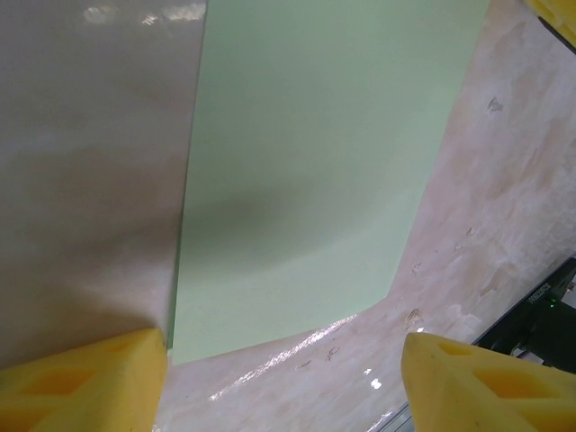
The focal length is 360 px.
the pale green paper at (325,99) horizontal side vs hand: right
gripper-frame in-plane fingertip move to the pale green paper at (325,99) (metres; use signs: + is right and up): (0.010, 0.059)
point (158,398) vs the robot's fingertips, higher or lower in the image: lower
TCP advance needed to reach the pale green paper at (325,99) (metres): 0.029
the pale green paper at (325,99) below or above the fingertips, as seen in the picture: above
